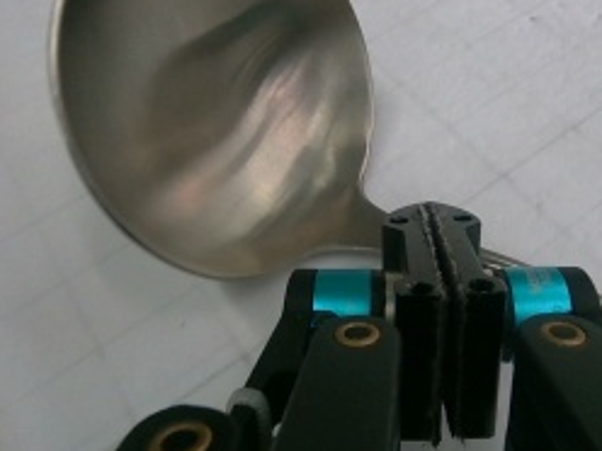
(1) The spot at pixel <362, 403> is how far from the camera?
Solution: 5.3cm.
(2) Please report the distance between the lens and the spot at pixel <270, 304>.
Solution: 10.7cm.
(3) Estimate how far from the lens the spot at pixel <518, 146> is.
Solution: 12.5cm.
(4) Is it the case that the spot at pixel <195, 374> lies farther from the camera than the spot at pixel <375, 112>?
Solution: No.
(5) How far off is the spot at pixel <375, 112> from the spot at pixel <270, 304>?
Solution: 5.9cm.
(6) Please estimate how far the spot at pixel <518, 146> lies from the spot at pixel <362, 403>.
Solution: 9.3cm.
